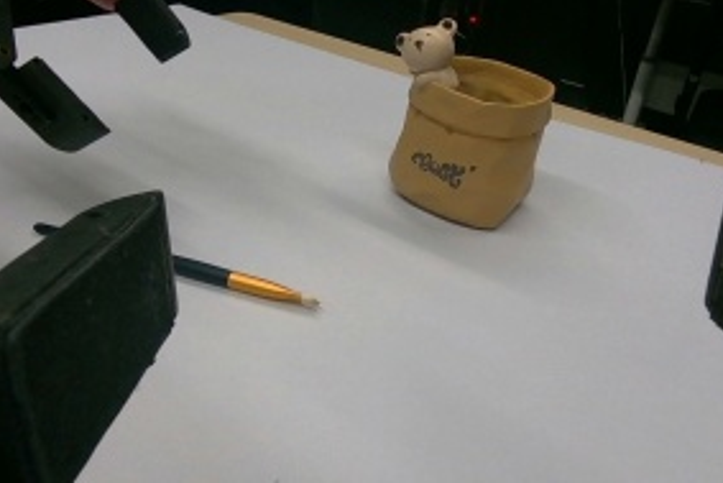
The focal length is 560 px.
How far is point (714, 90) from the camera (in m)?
1.250
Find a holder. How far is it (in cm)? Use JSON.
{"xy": [471, 159], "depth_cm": 29.1}
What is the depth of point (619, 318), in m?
0.260
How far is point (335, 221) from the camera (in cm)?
30.9
